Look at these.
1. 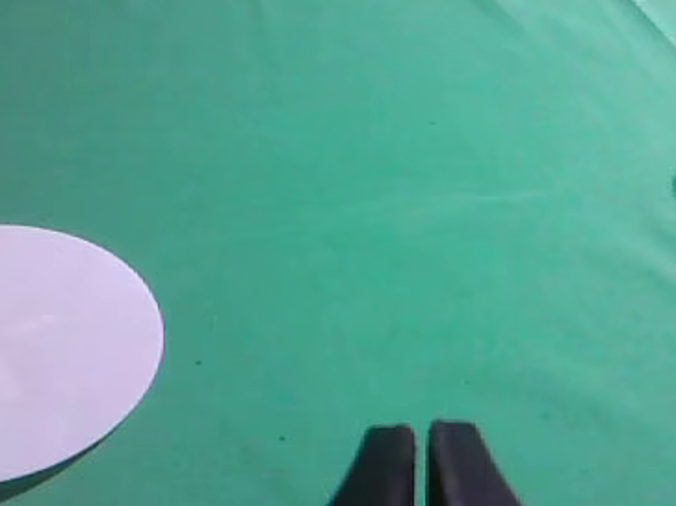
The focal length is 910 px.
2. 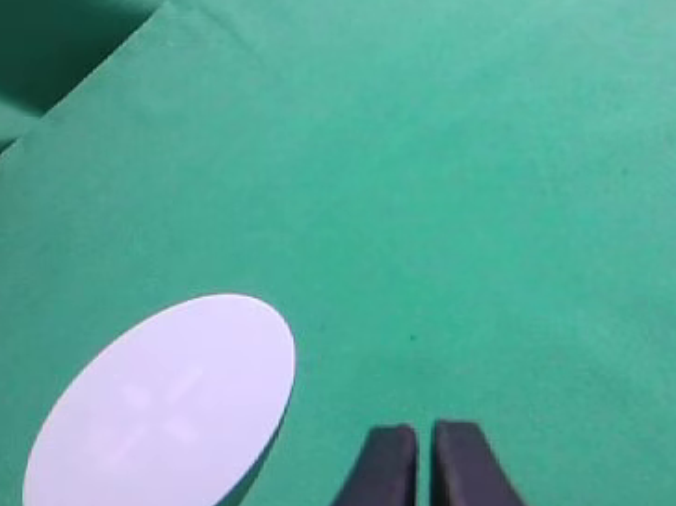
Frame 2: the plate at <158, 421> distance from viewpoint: 0.356 m
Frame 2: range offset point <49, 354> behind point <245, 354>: 0.103 m
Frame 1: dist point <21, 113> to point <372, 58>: 0.177 m
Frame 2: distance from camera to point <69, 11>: 0.705 m
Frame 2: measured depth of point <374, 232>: 0.362 m
